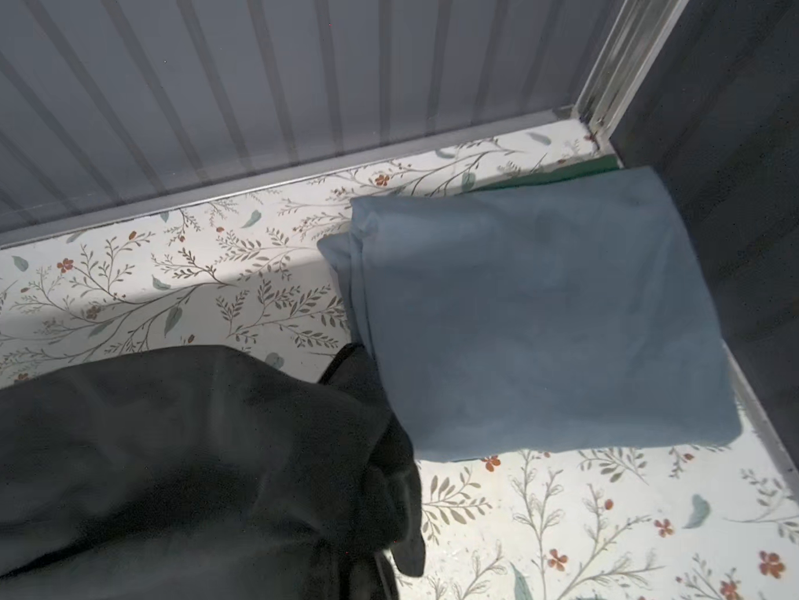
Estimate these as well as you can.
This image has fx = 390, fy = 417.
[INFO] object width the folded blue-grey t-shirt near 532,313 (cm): 26.0
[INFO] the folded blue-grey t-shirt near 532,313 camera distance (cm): 29.9
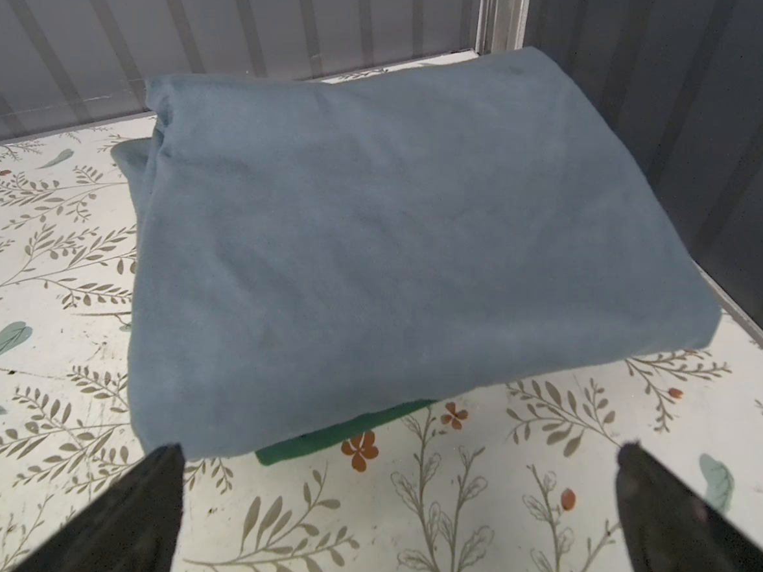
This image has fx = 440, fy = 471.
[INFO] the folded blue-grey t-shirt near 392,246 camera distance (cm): 19.9
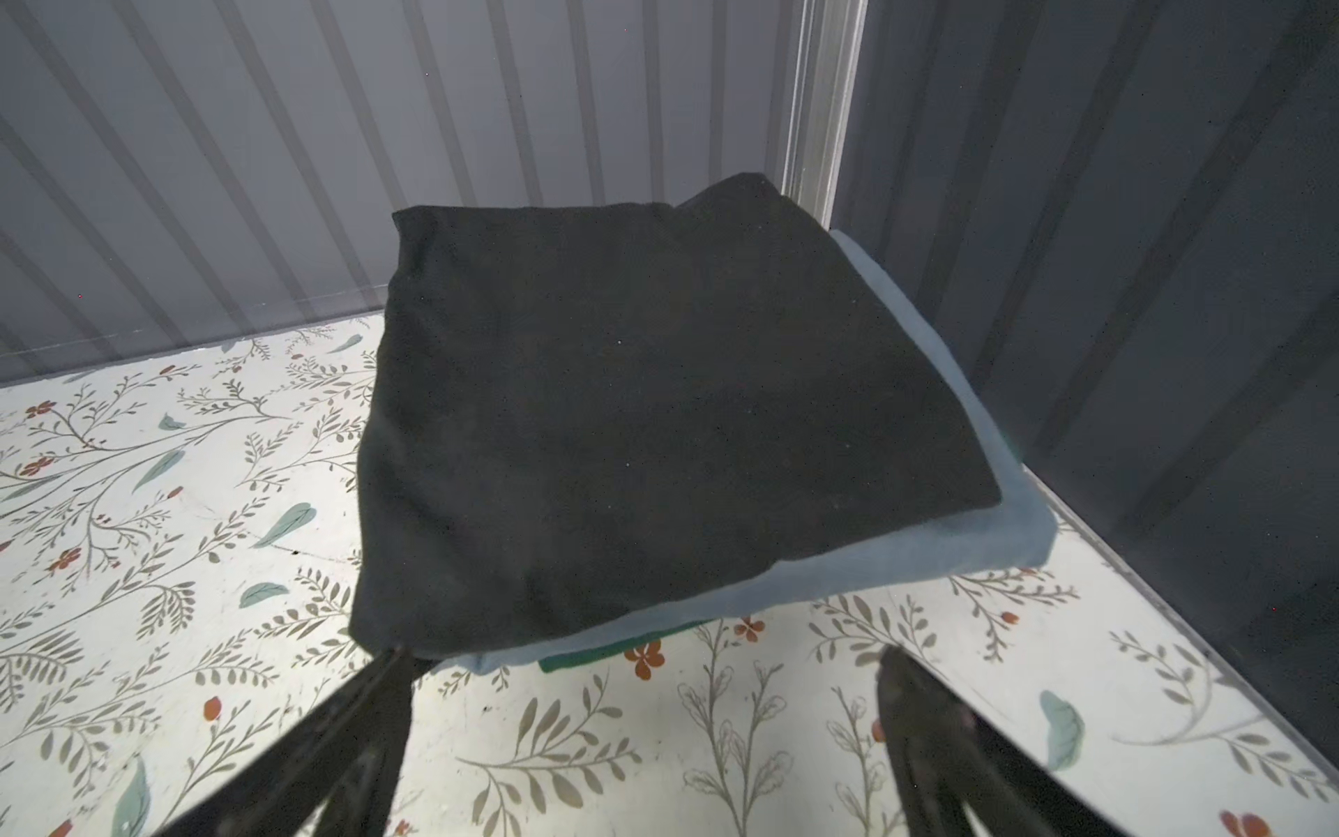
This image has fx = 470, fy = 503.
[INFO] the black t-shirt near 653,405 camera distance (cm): 18.5
